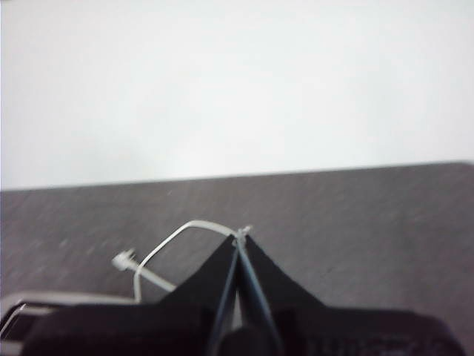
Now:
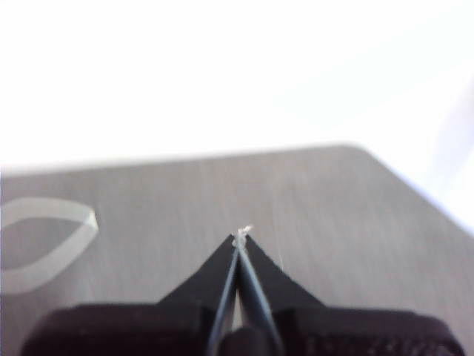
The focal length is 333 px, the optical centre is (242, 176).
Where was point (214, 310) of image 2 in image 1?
on the gripper
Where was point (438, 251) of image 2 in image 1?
out of view
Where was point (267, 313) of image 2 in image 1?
on the gripper
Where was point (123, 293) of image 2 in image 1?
hidden
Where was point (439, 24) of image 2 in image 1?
out of view
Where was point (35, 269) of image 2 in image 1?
hidden
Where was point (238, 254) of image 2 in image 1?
on the gripper
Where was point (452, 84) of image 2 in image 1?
out of view
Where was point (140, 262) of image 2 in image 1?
hidden
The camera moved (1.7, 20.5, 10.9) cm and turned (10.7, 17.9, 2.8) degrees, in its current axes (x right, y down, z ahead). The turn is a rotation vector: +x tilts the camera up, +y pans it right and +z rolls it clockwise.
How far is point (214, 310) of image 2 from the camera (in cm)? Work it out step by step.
Same point in image 1: it moves with the camera, so can't triangulate
Depth by eye ~ 7.6 cm
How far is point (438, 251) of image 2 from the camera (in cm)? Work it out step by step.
Same point in image 1: out of view, so can't triangulate
Depth by eye ~ 47.6 cm
